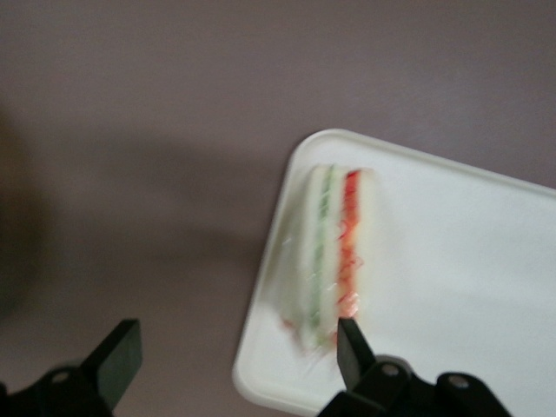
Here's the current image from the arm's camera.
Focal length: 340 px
Input: Would you say the spot at pixel x=350, y=161 lies more than 40 cm from where the camera is? Format: JSON
Output: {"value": false}
Input: between the spot at pixel x=380, y=365 and the spot at pixel x=381, y=263 which is further from camera
Format: JSON
Output: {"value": "spot at pixel x=381, y=263"}
Input: Which of the spot at pixel x=284, y=43 and the spot at pixel x=92, y=275 is the camera farther from? Format: JSON
Output: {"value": "spot at pixel x=92, y=275"}
Input: So how far away from us is the spot at pixel x=172, y=68 in this picture (centimeters)? Format: JSON
Output: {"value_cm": 27.9}
